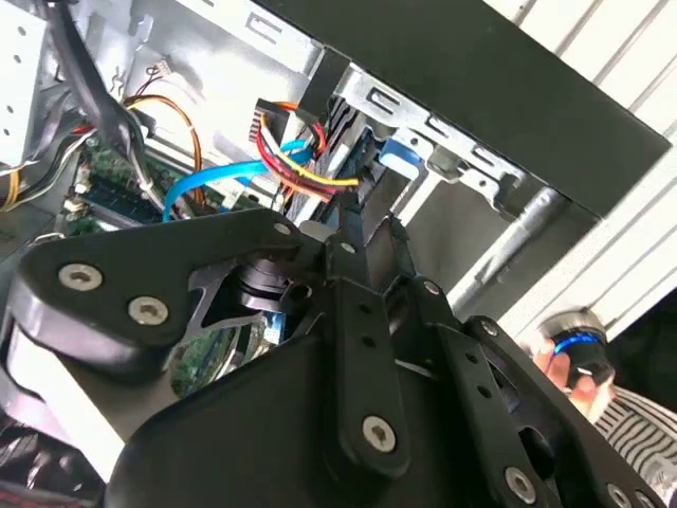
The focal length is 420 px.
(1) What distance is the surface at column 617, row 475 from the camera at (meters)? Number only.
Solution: 0.080
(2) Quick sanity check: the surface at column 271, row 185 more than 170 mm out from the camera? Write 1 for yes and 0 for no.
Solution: 1
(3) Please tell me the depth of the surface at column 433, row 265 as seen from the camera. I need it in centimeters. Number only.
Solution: 27.6
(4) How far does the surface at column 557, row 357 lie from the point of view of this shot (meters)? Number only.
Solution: 0.408
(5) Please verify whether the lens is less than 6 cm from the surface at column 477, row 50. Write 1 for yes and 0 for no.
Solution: 0
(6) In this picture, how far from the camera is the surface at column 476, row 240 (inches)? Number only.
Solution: 9.3
